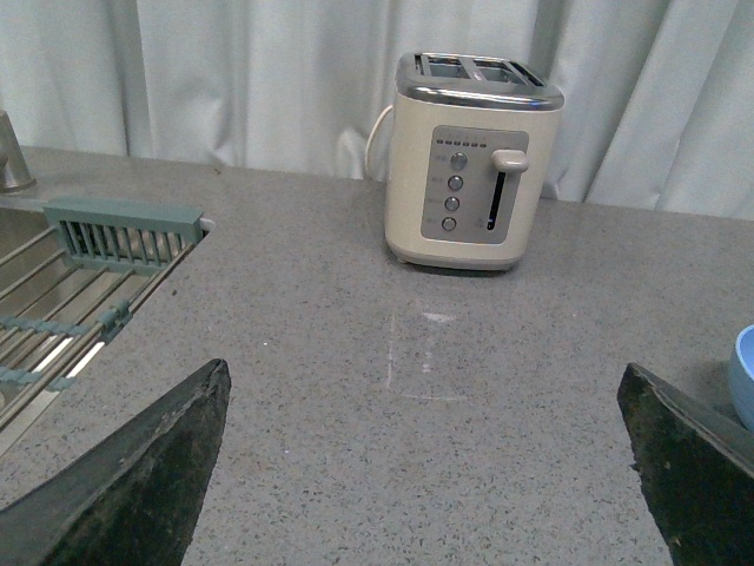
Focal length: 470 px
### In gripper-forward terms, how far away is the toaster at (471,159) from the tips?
~13.5 inches

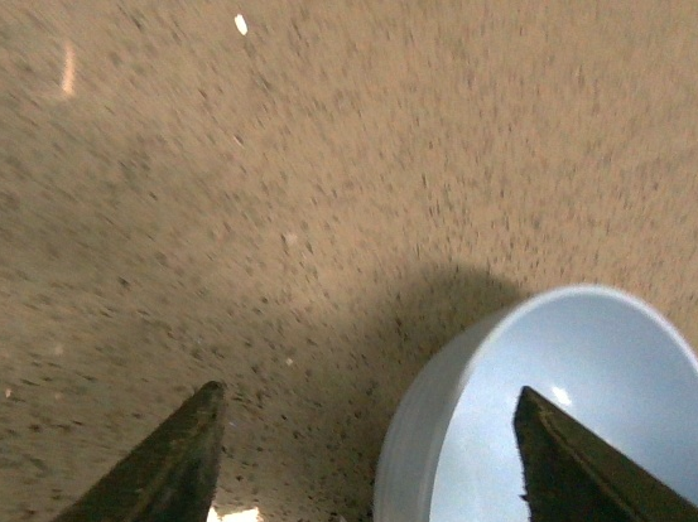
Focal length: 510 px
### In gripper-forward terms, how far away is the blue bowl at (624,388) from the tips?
~2.6 inches

